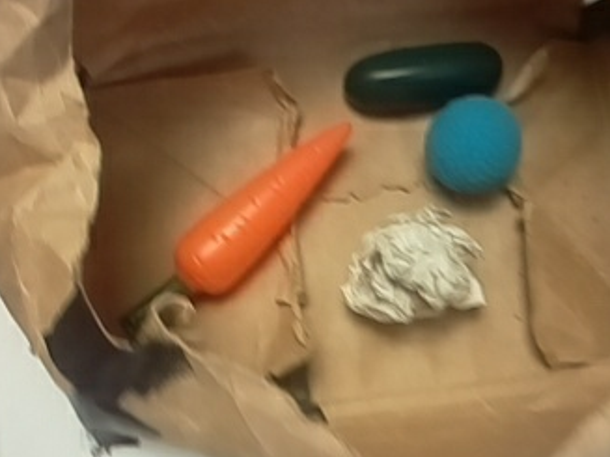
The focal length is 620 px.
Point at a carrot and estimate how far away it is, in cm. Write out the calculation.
Location: (221, 249)
Edge pixels: (185, 285), (347, 123)
Size in pixels = √((347 - 185)² + (285 - 123)²) = 229 px
Real size ≈ 9.5 cm
Distance from the camera = focal length · real size / size in pixels = 620 · 9.5 / 229 = 25.7 cm
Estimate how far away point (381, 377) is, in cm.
26.2
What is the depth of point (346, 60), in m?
0.273
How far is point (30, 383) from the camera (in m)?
0.260
